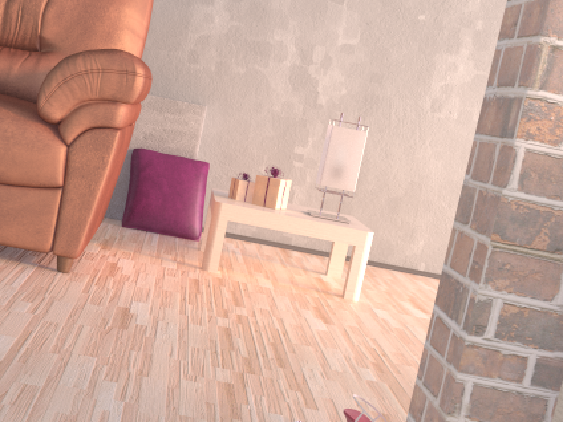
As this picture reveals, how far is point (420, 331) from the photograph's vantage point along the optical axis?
3687mm

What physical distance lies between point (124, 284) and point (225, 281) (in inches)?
20.9

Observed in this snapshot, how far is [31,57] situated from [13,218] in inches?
31.6

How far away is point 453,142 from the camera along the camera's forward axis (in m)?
5.15

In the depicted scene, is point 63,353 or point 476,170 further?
point 63,353

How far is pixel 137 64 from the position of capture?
3290mm

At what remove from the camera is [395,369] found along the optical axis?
2997 millimetres

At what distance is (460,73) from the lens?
5.12 m

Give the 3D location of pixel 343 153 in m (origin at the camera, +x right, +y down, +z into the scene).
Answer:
(0.21, -0.20, 4.15)

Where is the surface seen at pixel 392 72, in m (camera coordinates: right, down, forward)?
(0.46, -0.58, 5.10)

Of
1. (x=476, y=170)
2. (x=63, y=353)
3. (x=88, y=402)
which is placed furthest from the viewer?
(x=63, y=353)

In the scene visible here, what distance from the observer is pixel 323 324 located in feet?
11.3

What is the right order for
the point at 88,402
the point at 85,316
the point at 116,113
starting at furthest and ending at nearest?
the point at 116,113 → the point at 85,316 → the point at 88,402

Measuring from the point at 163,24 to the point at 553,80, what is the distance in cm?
370

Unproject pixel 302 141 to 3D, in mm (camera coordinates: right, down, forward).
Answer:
(84, -295, 5096)

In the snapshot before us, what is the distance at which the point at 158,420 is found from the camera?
207 centimetres

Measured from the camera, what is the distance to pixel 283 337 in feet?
10.2

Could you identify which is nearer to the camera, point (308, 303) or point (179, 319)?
point (179, 319)

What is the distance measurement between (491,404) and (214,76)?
3.69m

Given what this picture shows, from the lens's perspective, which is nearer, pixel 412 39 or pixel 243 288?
pixel 243 288

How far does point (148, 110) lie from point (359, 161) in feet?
3.61

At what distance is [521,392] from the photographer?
1.48 meters

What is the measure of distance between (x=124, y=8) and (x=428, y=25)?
1.58m
